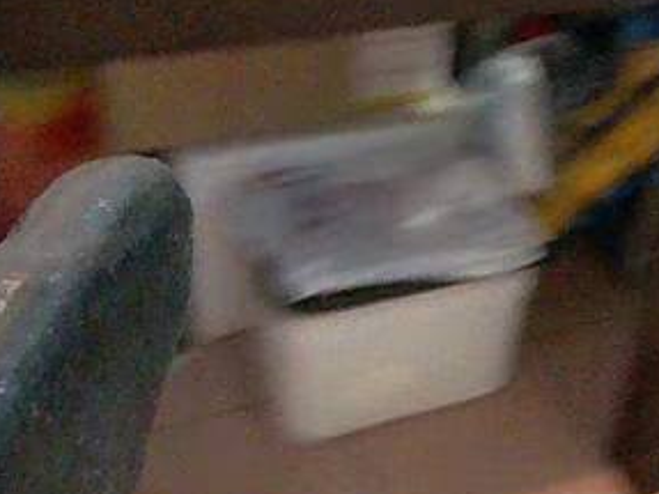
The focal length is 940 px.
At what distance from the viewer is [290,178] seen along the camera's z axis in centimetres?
110.3

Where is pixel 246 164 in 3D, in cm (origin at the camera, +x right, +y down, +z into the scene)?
(-9.5, -9.8, 110.8)

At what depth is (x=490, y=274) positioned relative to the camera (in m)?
1.023

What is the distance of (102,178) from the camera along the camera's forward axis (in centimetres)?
9.2

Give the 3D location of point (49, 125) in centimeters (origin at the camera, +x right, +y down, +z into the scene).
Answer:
(-31.2, -13.9, 107.9)

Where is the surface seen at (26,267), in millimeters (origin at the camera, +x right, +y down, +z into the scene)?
(-24, 1, 77)

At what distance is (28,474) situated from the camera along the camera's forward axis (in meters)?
0.068

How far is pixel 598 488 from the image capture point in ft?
3.459

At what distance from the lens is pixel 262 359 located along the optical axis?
1238 mm

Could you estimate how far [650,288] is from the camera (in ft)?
3.025

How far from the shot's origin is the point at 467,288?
102.7cm

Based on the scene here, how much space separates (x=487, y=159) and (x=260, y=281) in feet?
1.053

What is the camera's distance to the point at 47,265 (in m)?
0.077
